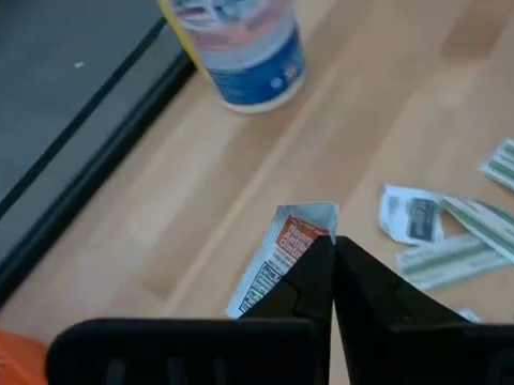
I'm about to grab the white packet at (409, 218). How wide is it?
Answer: Around 0.050 m.
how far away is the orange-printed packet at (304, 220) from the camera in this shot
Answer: Around 0.127 m.
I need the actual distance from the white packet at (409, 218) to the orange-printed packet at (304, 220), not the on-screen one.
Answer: Around 0.187 m.
